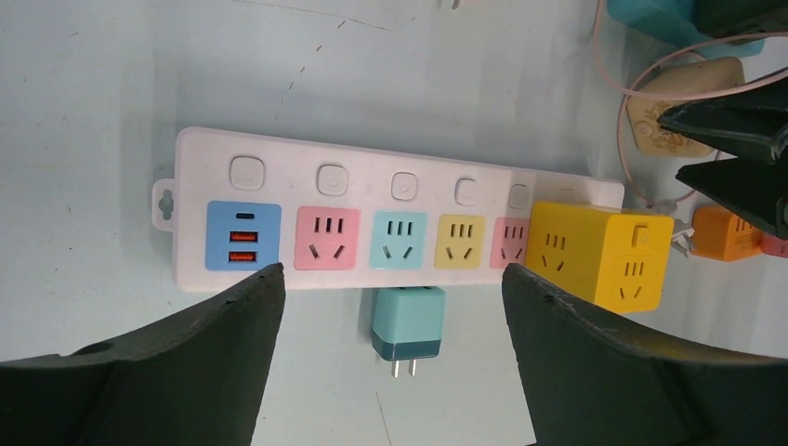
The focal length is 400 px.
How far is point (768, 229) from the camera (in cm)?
29.2
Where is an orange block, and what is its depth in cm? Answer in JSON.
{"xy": [726, 239], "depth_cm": 36.9}
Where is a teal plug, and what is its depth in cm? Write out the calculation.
Pixel: (409, 307)
Endpoints: (408, 288), (408, 360)
Apparent span = 360 − 288 = 72 px
Real span ≈ 4.5 cm
Depth = focal length × real span / apparent span = 400 × 4.5 / 72 = 25.0 cm
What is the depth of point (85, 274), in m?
0.195
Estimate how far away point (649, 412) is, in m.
0.063
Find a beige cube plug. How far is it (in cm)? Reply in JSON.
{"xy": [715, 74], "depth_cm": 28.7}
